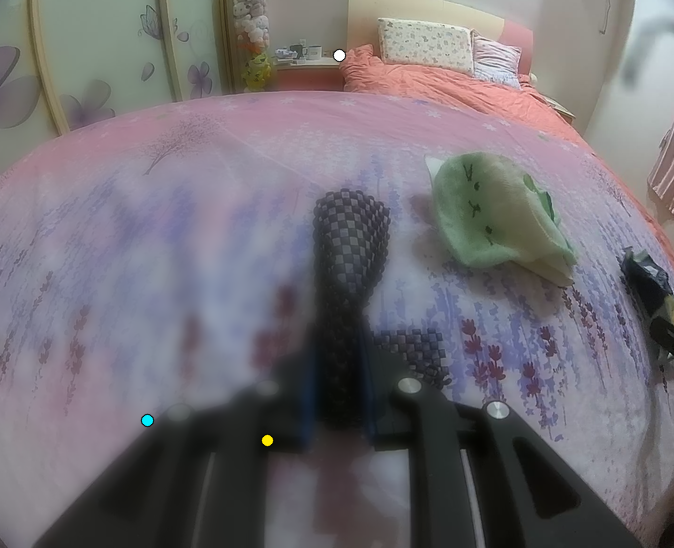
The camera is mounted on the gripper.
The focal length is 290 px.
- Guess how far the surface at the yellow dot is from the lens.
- It's about 0.062 meters away.
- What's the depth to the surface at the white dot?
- Close to 1.605 meters.
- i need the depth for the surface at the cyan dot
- Approximately 0.097 meters.
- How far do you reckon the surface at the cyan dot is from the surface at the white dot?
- Close to 2.193 meters.
